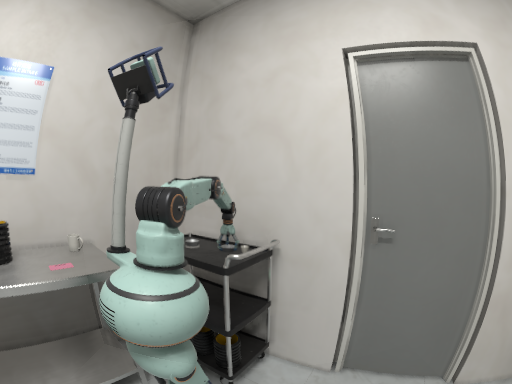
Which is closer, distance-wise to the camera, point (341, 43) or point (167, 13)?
point (341, 43)

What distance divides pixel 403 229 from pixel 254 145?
3.439 feet

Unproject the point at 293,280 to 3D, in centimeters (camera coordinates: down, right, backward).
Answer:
(54.3, 23.0, -129.2)

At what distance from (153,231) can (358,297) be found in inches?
46.89

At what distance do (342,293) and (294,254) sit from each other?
373mm

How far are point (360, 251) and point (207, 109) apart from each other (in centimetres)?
150.0

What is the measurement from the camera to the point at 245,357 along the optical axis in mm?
1168

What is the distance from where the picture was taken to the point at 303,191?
1269mm

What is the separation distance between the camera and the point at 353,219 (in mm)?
1153

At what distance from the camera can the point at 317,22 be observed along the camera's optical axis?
118.4cm

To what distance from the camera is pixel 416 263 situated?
0.974 metres

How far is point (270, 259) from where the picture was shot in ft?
4.301

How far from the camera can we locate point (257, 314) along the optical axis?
117.6 cm

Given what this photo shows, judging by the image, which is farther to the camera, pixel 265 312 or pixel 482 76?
pixel 265 312

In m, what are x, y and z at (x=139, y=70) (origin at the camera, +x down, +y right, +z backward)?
(-0.432, -0.414, -0.642)

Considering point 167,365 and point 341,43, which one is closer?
point 167,365

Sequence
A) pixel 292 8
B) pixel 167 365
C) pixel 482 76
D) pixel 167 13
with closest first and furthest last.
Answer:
pixel 167 365
pixel 482 76
pixel 292 8
pixel 167 13

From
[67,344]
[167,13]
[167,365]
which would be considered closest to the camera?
[167,365]

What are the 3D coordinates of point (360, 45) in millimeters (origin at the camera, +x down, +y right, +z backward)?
(-881, 629, -1047)

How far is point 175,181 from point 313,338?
1.265 metres

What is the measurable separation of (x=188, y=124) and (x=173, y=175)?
1.511 ft

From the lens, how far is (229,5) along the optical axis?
1.617m

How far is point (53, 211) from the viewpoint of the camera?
0.997m
